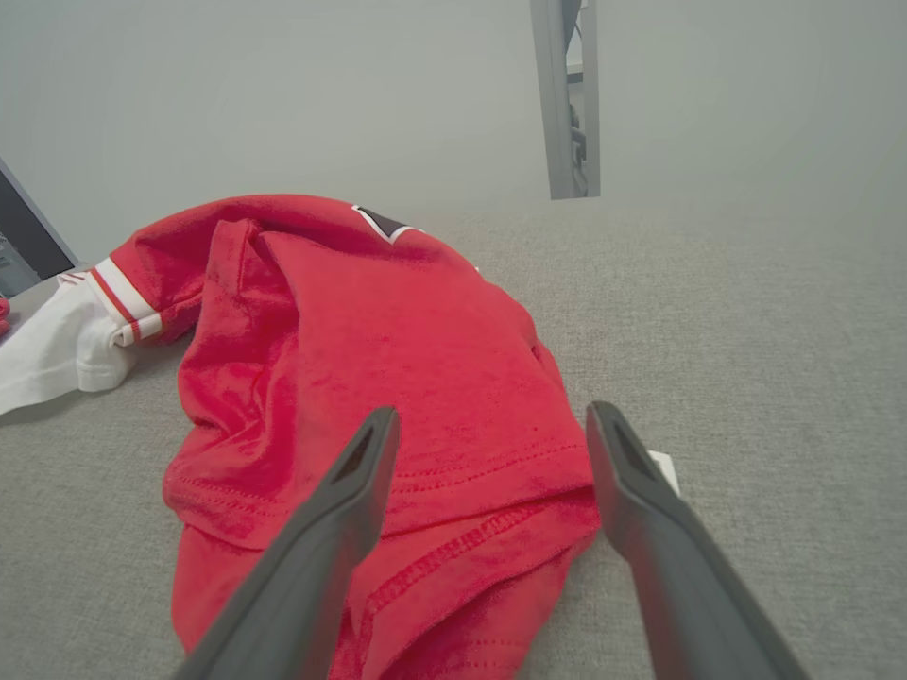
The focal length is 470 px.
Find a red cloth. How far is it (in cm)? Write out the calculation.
Pixel: (350, 319)
Edges: (163, 485), (564, 393)
Apparent size = √((564 − 163)² + (485 − 393)²) = 411 px
Real size ≈ 14.2 cm
Depth = focal length × real size / apparent size = 470 × 14.2 / 411 = 16.2 cm
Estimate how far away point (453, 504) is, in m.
0.13
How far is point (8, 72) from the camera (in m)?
0.67
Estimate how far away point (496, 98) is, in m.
0.58
